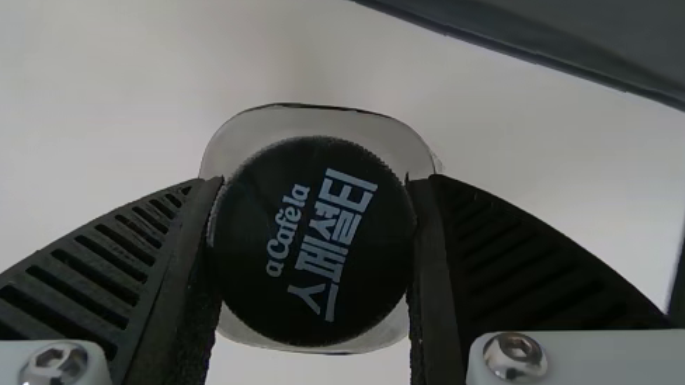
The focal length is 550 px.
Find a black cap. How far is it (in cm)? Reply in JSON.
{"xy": [315, 221], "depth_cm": 9.6}
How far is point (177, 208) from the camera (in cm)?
10.7
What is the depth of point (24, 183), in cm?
29.8
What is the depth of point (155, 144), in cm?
30.9
